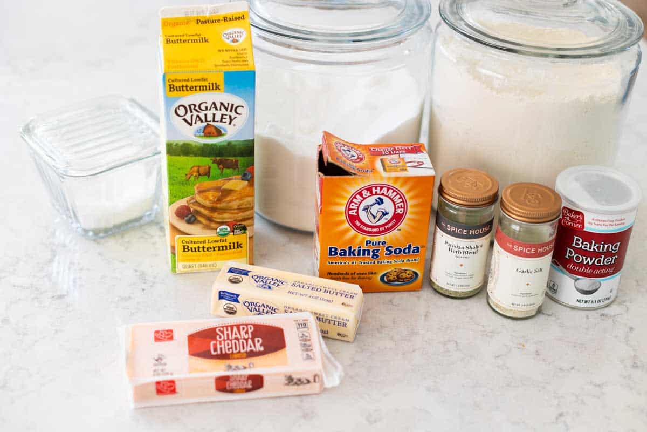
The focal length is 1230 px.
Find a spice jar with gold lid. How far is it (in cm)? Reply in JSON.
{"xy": [523, 249], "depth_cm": 88.0}
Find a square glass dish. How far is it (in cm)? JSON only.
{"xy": [99, 163], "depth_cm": 95.3}
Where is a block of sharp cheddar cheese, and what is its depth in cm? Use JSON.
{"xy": [227, 359], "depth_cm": 83.7}
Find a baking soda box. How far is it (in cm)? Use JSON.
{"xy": [372, 214], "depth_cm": 90.8}
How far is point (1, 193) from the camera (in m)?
1.036
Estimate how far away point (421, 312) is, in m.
0.927
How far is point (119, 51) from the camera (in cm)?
127.2
